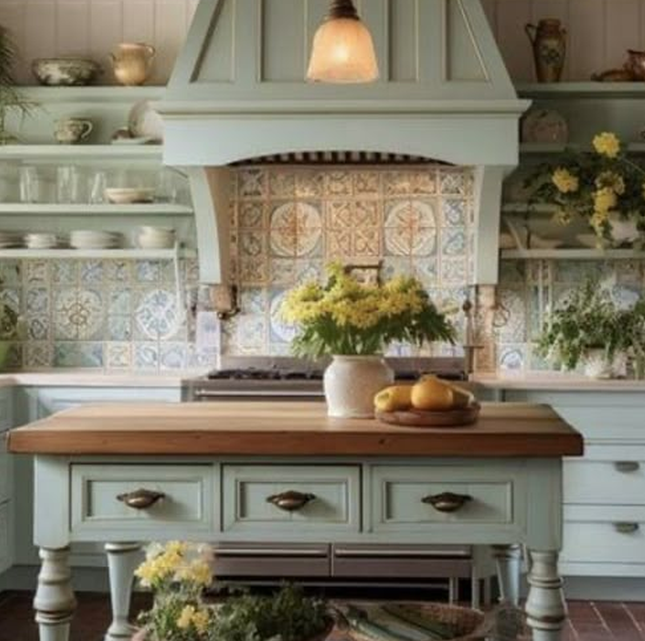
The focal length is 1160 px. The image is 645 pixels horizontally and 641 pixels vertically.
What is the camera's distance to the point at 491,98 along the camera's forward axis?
504 centimetres

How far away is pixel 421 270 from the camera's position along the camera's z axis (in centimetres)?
572

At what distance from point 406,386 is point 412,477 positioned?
0.32 metres

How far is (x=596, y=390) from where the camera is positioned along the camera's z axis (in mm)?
5006

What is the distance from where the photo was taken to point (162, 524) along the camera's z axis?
289 centimetres

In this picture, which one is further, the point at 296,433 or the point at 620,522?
the point at 620,522

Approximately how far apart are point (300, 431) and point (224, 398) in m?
2.17

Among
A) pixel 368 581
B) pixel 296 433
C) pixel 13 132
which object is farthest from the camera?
pixel 13 132

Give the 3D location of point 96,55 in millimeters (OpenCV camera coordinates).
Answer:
(-1137, -1333, 5827)

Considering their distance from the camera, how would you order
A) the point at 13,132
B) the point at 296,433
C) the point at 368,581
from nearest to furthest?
the point at 296,433
the point at 368,581
the point at 13,132

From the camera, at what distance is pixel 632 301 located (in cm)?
567

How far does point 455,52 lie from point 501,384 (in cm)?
146

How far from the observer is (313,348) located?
319cm

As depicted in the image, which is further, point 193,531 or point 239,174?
point 239,174

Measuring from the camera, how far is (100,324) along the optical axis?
579cm

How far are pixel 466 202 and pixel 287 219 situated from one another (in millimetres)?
884

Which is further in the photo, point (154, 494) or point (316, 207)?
point (316, 207)

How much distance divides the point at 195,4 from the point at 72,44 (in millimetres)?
652

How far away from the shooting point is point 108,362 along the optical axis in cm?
578

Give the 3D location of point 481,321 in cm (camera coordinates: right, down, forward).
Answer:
(77, 1, 568)

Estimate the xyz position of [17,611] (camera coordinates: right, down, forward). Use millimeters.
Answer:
(-1294, 1235, 4860)

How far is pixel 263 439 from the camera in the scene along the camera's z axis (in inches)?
111

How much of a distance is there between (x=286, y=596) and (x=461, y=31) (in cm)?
289
